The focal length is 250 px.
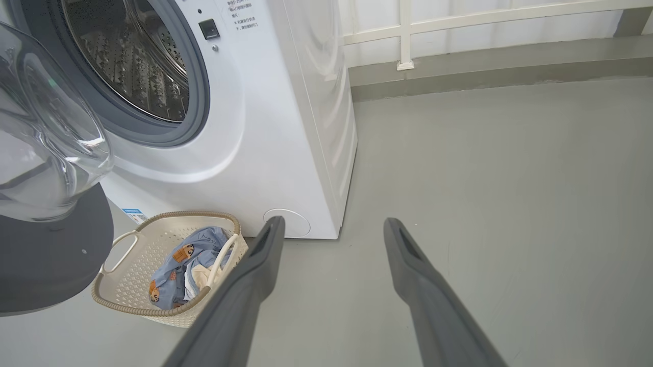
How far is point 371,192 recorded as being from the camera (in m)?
0.68

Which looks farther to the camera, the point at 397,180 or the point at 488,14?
the point at 488,14

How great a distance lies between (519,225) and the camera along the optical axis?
0.52 metres

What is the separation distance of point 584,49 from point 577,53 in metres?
0.04

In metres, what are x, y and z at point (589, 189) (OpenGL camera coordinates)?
(0.591, -0.019, -0.533)

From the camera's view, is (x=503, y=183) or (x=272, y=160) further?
(x=503, y=183)

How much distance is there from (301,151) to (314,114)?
0.220ft

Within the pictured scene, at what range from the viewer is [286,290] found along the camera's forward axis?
0.54 m

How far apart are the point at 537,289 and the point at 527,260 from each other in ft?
0.19

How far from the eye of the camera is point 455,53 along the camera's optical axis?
102.7 centimetres

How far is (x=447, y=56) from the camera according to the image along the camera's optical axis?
1.02 meters

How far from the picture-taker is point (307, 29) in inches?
15.44

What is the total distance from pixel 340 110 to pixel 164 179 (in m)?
0.41

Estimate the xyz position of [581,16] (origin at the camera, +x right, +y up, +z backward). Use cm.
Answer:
(93.0, 59.7, -84.3)

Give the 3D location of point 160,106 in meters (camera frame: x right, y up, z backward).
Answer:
(-0.415, 0.189, -0.624)

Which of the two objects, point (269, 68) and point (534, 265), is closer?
point (269, 68)

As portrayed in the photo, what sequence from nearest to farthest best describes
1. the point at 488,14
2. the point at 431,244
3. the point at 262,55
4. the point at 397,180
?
the point at 262,55 < the point at 431,244 < the point at 397,180 < the point at 488,14

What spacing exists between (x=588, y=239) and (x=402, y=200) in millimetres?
368

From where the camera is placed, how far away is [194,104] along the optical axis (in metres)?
0.39

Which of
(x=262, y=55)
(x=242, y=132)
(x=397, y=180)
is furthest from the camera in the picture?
(x=397, y=180)

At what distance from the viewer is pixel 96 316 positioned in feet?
1.90

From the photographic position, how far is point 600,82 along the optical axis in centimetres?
78.1

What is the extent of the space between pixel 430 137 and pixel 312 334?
0.64 metres
